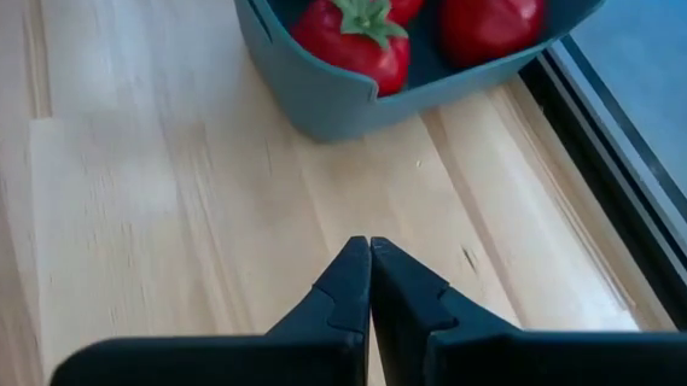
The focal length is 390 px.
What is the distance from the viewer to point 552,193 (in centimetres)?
25.4

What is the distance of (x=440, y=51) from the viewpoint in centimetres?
26.8

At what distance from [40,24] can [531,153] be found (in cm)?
32.1

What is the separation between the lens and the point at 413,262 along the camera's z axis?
3.45 inches

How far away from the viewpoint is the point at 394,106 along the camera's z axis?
8.25 inches

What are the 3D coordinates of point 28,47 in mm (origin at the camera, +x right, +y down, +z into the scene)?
(-184, -85, 222)

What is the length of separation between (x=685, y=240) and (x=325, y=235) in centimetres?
22.0

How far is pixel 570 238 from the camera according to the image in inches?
9.57

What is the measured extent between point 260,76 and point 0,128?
141 mm

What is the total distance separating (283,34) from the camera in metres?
0.166

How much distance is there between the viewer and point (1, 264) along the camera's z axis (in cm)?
17.4

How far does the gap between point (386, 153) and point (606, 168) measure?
0.473ft

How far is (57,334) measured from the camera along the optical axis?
16.8cm

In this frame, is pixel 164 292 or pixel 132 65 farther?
pixel 132 65

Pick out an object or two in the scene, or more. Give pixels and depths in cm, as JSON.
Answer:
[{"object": "bin", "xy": [319, 89], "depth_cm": 18.6}]

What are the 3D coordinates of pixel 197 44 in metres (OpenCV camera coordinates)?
(-0.094, -0.095, 0.247)

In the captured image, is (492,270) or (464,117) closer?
(492,270)

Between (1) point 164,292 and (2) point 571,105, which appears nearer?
(1) point 164,292
